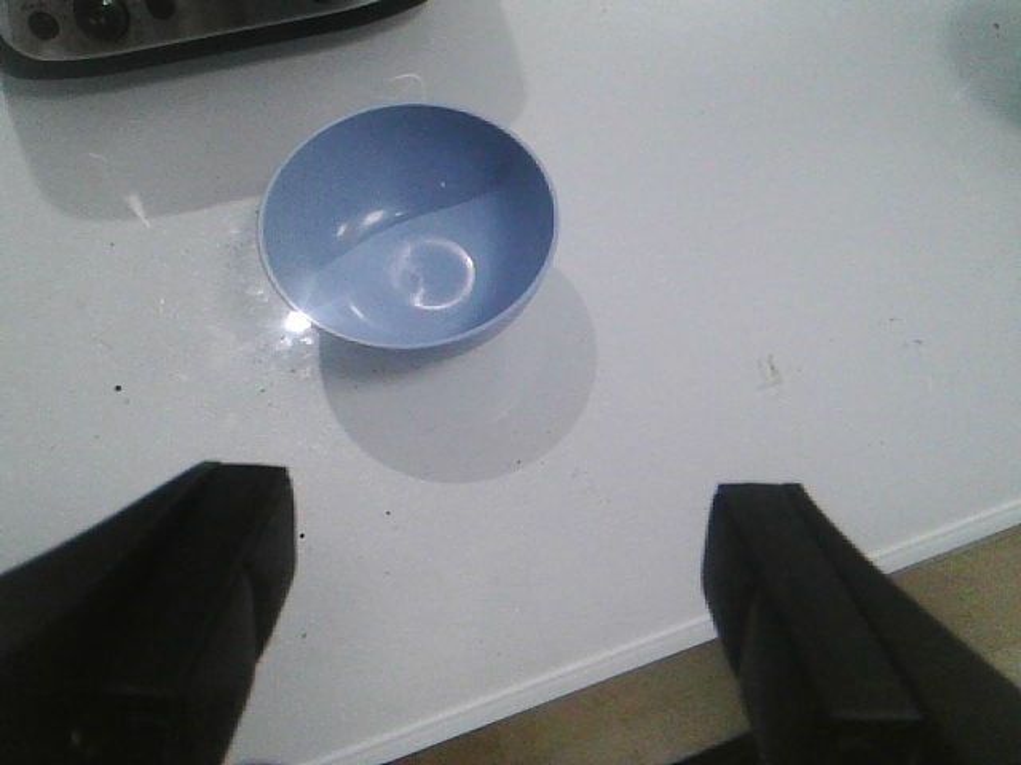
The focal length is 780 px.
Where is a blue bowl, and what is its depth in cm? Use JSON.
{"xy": [409, 219], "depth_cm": 41.3}
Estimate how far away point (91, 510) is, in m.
0.348
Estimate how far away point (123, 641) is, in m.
0.077
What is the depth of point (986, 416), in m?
0.374
